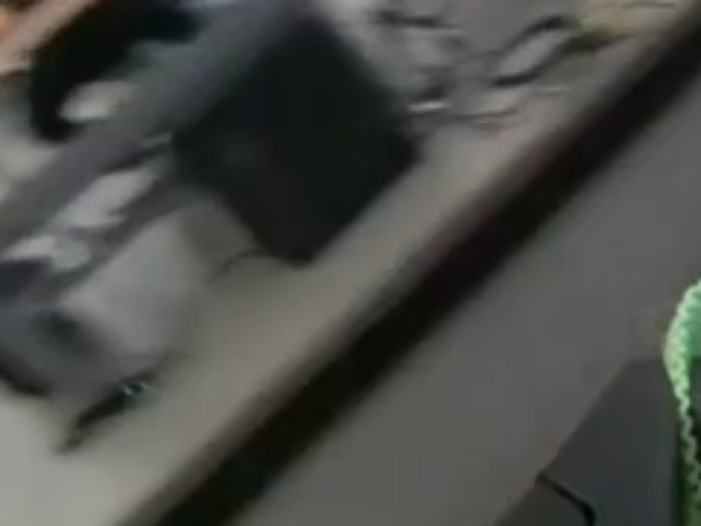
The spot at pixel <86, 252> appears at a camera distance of 3.05 meters.
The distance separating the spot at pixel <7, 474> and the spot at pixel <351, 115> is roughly 1.43 meters.
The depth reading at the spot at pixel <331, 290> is 2.57 meters.
